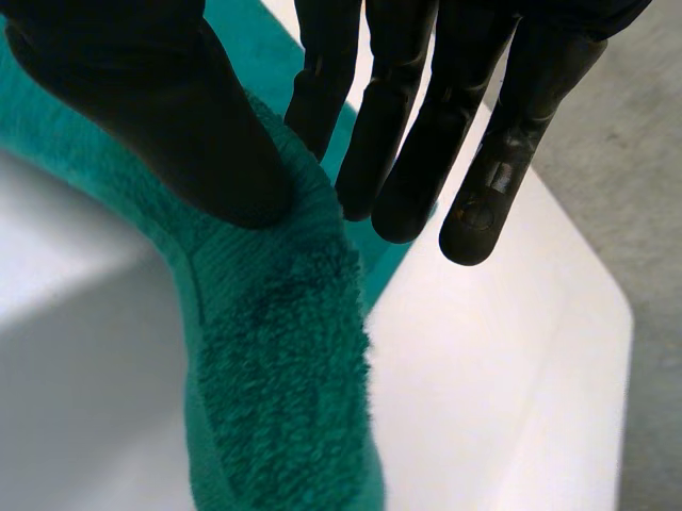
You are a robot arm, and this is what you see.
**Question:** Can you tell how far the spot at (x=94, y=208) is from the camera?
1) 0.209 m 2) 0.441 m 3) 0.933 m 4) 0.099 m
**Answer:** 1

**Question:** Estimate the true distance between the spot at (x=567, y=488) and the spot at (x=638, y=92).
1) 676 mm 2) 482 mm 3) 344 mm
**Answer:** 2

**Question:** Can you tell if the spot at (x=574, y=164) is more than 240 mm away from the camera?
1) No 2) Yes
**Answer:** 2

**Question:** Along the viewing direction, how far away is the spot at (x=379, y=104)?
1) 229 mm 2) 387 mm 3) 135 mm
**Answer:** 3

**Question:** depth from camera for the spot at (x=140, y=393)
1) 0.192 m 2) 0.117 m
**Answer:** 1

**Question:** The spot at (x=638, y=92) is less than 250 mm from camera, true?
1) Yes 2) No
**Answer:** 2

